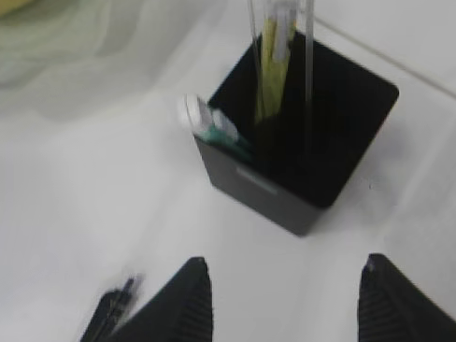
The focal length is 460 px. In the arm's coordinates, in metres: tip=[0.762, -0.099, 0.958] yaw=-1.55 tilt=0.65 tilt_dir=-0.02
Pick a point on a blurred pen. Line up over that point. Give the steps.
Blurred pen: at (104, 317)
Where the gripper would land: (268, 274)
Gap right in the picture ≈ -0.096 m
Gap up in the picture ≈ -0.024 m
Picture right, in the arm's axes = (cos(yaw), sin(yaw)) = (cos(-1.55), sin(-1.55)) = (0.021, -1.000)
Picture up, in the arm's axes = (-sin(yaw), cos(yaw)) = (1.000, 0.021)
Move = gap right · picture right + gap up · picture up = -0.096 · (0.021, -1.000) + (-0.024) · (1.000, 0.021) = (-0.026, 0.095) m
Goal = tip + move = (0.762, -0.099) + (-0.026, 0.095) = (0.736, -0.004) m
Distance to move = √((-0.026)² + 0.095²) = 0.098 m
Lined up before the move (within 0.02 m)? 0.098 ≥ 0.02, so no
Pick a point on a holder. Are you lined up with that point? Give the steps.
Holder: at (259, 192)
Where the gripper would land: (268, 274)
Gap right in the picture ≈ -0.006 m
Gap up in the picture ≈ 0.041 m
Picture right, in the arm's axes = (cos(yaw), sin(yaw)) = (cos(-1.55), sin(-1.55)) = (0.021, -1.000)
Picture up, in the arm's axes = (-sin(yaw), cos(yaw)) = (1.000, 0.021)
Move = gap right · picture right + gap up · picture up = -0.006 · (0.021, -1.000) + 0.041 · (1.000, 0.021) = (0.041, 0.007) m
Goal = tip + move = (0.762, -0.099) + (0.041, 0.007) = (0.803, -0.092) m
Distance to move = √(0.041² + 0.007²) = 0.042 m
Lined up (within 0.02 m)? 0.042 ≥ 0.02, so no
